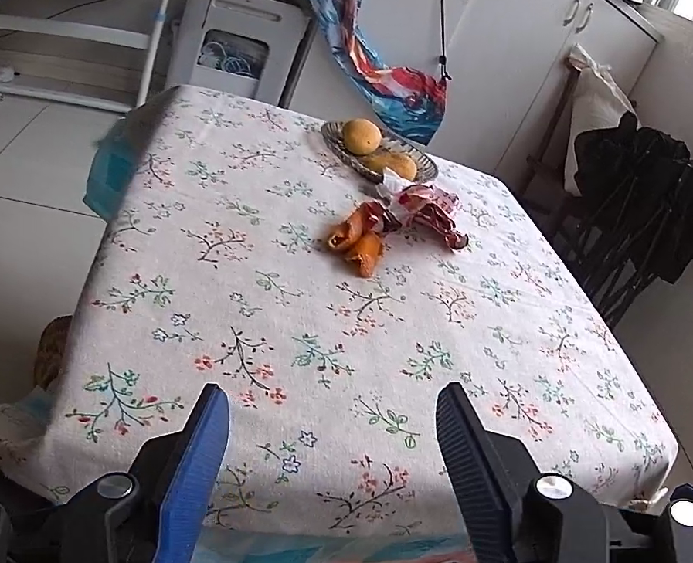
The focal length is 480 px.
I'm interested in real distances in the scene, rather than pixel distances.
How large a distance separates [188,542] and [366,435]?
0.610 feet

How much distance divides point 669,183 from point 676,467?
78.5 cm

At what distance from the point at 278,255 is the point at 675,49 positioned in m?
1.786

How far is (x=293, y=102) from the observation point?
4.567 ft

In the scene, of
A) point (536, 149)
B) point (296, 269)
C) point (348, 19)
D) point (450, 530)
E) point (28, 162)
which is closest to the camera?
point (450, 530)

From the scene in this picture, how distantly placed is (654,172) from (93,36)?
5.356 ft

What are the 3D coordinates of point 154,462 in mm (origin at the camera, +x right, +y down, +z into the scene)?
(-38, 36, 85)

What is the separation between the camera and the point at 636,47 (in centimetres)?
137.1

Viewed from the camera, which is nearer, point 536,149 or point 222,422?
point 222,422

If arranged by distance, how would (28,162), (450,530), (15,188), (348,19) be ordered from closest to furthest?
(450,530) < (15,188) < (28,162) < (348,19)

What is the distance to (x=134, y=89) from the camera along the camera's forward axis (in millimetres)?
1400

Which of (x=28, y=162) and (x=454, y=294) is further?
(x=28, y=162)

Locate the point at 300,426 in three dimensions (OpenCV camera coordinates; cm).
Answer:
(-2.4, 7.7, 24.3)

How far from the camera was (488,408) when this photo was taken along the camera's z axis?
31.4cm

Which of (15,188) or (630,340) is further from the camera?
(630,340)

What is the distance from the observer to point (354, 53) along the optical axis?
125.5cm

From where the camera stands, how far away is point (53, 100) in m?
1.243

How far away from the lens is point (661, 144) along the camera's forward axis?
1063mm

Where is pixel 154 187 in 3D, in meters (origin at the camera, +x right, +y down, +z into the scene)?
(-0.155, -0.076, 0.358)

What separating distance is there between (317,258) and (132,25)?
134.5 cm

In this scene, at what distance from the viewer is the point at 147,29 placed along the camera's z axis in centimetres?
124.8

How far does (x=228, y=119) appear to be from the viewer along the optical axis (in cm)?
51.0

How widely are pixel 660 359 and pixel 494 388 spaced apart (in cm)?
130.9
